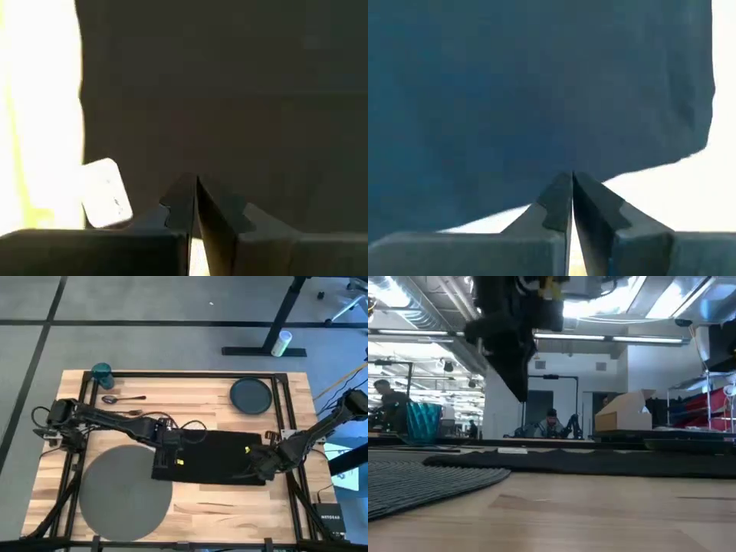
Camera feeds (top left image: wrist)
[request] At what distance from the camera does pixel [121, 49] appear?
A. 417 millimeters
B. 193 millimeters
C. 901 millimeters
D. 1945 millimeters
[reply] B
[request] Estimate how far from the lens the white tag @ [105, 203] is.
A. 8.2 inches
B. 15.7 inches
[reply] A
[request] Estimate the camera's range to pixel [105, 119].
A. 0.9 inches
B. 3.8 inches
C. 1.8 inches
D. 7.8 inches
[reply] D
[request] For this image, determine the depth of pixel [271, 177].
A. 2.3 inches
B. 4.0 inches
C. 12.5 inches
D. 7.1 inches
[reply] D
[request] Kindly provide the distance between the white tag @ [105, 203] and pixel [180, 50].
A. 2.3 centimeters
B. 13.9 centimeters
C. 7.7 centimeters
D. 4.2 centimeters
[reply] B
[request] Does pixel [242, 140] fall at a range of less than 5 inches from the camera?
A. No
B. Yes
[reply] A
